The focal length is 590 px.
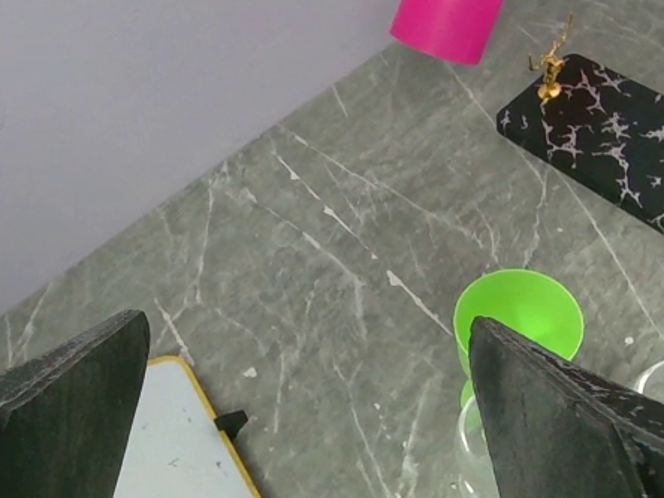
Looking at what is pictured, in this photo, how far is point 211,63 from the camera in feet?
2.165

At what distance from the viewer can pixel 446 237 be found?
0.635 meters

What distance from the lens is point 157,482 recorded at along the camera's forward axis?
49.3 cm

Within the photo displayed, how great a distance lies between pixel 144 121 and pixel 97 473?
1.951ft

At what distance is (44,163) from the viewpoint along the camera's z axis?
0.614 metres

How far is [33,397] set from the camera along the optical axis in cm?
8.9

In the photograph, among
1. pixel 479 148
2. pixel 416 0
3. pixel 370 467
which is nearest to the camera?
pixel 416 0

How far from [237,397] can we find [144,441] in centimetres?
10.4

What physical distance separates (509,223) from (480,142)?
0.383 feet

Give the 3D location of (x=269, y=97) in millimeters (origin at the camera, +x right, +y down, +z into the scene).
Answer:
(-79, -192, 743)

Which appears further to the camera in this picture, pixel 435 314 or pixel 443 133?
pixel 443 133

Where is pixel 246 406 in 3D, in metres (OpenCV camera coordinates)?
(-0.086, 0.157, 0.582)

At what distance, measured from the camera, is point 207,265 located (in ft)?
2.230

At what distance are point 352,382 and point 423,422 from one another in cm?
7.9

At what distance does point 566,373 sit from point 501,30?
30.16 inches

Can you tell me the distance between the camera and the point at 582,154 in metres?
0.631

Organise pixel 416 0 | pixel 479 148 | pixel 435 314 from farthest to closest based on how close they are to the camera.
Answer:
pixel 479 148 → pixel 435 314 → pixel 416 0

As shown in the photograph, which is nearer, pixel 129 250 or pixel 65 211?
pixel 65 211

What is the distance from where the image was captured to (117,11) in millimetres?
559

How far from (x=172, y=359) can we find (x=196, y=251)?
0.149 metres

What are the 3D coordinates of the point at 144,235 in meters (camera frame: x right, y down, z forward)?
(-0.234, -0.017, 0.722)

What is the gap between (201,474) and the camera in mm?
509

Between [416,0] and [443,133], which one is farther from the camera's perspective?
[443,133]
